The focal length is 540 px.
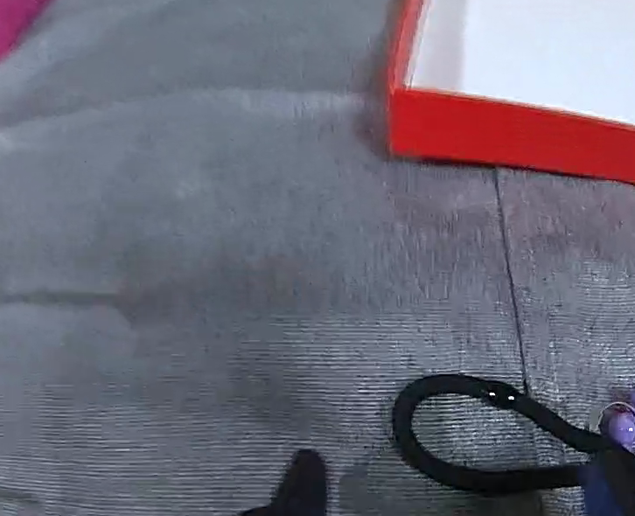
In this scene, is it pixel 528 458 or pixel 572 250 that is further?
pixel 572 250

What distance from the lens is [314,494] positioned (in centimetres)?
10.3

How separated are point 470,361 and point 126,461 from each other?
110mm

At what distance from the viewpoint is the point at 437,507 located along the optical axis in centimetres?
12.9

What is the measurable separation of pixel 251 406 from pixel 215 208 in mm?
81

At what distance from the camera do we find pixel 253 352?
0.535 ft

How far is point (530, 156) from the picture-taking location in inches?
7.35

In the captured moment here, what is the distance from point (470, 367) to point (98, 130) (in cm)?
20.4

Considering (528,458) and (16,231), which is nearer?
(528,458)

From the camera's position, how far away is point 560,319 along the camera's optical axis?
0.513 ft

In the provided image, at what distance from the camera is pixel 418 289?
0.17 metres

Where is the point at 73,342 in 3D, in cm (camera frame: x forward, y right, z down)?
(17.6, -8.8, 2.6)

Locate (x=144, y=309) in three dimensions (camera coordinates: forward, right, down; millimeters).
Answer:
(179, -60, 16)

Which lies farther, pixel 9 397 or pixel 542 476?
pixel 9 397

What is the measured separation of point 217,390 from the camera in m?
0.16

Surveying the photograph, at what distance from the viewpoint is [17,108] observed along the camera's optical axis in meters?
0.27

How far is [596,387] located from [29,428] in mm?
188

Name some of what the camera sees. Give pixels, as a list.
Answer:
- black band (451, 438)
